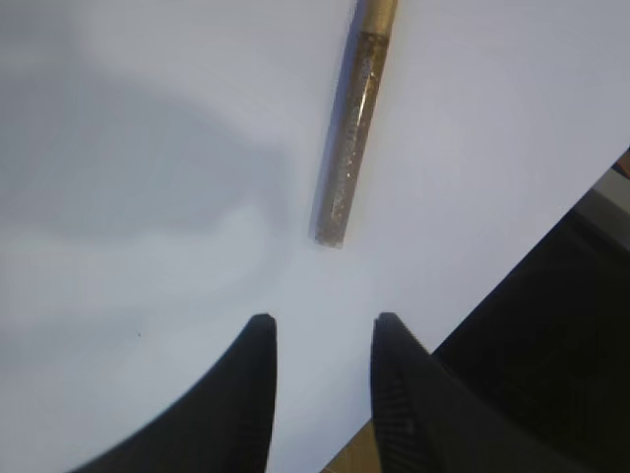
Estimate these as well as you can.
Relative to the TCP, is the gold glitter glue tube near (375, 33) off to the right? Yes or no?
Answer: yes
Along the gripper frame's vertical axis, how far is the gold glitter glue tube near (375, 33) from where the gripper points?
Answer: up 7.2 cm
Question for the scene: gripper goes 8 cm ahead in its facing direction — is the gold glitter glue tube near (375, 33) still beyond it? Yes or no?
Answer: yes
